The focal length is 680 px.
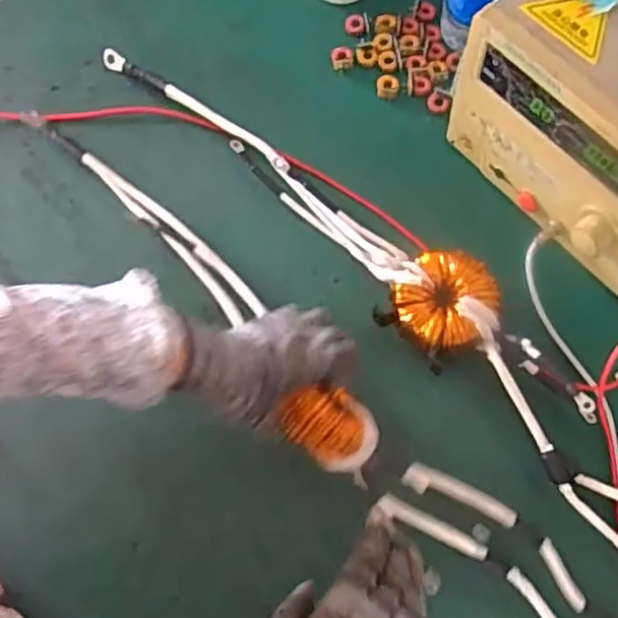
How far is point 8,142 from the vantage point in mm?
729

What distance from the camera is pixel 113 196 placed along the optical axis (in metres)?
0.684

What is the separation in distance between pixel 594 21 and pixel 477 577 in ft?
1.492

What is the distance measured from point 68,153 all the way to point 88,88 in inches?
3.24

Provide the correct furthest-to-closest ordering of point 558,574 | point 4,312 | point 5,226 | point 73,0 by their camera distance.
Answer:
point 73,0, point 5,226, point 558,574, point 4,312

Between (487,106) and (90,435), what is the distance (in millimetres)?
459

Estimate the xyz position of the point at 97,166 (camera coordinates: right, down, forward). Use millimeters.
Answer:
(-207, -138, 698)

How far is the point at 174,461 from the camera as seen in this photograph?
1.914ft

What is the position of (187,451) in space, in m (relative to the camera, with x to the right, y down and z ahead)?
(-0.104, 0.125, 0.586)

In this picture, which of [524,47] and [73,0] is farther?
[73,0]

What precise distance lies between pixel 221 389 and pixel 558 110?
35.0 centimetres

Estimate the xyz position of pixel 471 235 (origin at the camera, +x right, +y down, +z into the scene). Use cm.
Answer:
(17.8, -7.8, 73.7)

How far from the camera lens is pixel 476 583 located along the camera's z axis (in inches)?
20.34

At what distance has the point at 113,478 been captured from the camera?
58.2cm

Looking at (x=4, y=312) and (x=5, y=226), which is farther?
(x=5, y=226)

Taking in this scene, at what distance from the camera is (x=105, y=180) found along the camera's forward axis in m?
0.690

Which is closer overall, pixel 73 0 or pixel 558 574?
pixel 558 574

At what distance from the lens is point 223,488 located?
57.5 cm

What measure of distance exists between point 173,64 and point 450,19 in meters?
0.304

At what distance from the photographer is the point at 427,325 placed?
1.941 ft

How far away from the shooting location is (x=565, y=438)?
57.2 cm

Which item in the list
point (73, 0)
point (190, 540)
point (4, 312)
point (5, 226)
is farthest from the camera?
point (73, 0)

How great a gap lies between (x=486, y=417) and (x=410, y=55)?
40.4 centimetres
